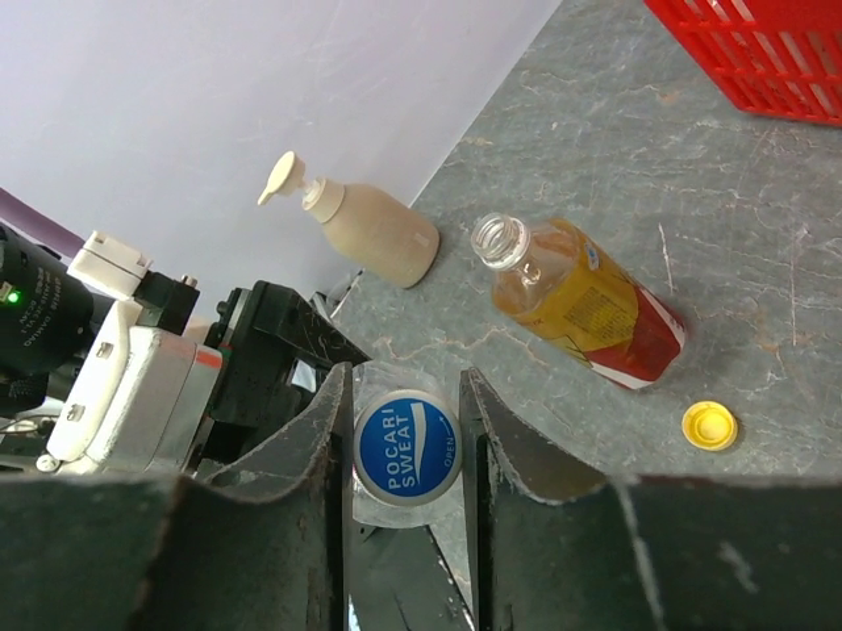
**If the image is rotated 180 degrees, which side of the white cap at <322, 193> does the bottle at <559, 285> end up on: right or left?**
left

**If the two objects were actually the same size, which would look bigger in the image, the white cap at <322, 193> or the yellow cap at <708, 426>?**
the yellow cap

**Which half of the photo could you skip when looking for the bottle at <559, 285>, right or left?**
left

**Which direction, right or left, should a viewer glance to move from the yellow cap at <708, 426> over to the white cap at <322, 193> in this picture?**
left

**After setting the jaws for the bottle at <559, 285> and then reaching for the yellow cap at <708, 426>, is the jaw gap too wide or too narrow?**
too wide

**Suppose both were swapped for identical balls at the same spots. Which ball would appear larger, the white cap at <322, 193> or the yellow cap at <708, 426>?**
the yellow cap

